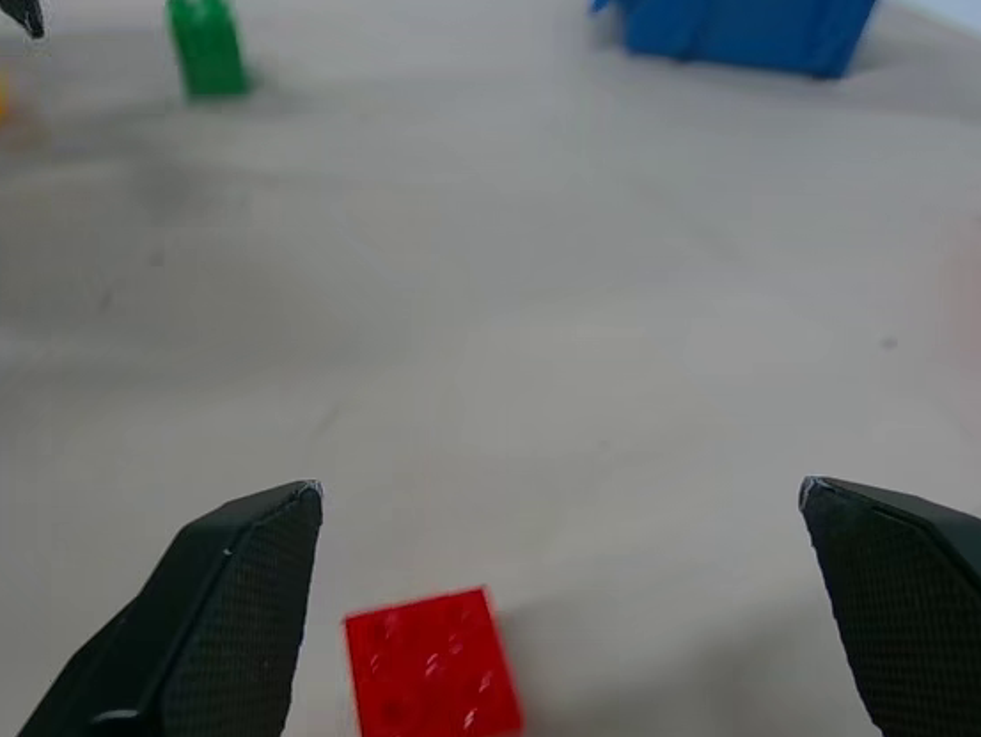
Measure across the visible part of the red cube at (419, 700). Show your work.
Actual size ≈ 2.9 cm
Endpoints: (357, 714), (513, 680)
Apparent size = √((513 − 357)² + (714 − 680)²) = 160 px
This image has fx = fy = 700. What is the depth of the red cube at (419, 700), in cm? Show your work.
Depth = focal length × actual size ÷ apparent size = 700 × 2.9 ÷ 160 = 12.7 cm
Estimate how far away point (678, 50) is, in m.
0.44
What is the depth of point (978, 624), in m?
0.07
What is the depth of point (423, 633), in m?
0.14
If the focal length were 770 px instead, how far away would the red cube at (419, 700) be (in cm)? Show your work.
Depth = focal length × actual size ÷ apparent size = 770 × 2.9 ÷ 160 = 14.0 cm
